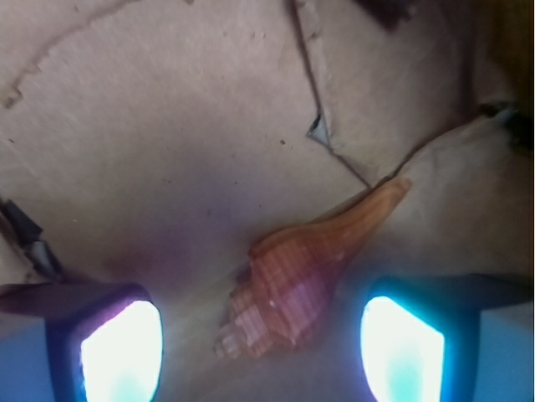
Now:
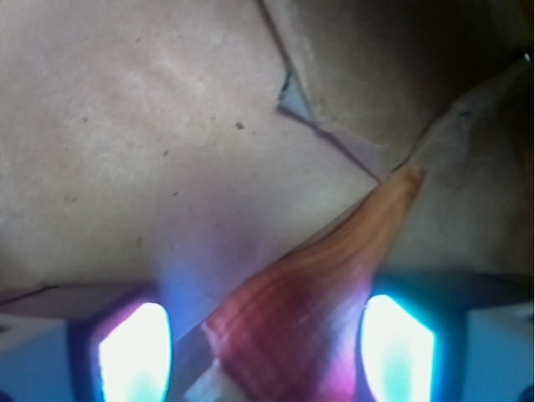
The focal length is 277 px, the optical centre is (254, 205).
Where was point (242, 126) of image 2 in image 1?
[284, 143]
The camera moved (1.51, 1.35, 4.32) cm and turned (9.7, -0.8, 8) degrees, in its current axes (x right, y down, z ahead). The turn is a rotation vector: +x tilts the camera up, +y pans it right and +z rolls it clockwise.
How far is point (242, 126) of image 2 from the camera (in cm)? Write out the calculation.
Same point in image 1: (284, 143)
Lens distortion: small
Without the rotation = (284, 143) rotated by (-9.7, 0.8, -8) degrees = (282, 187)
Disparity in y = 187 - 126 = 61 px
Pixels from centre = 187 - 205 = -18 px
Depth = (focal length × move down - pixels from centre × move ahead) / disparity = (277 × 1.35 - (-18) × 4.32) / 61 = (373.95 - (-77.76)) / 61 = 451.71 / 61 = 7.4 cm
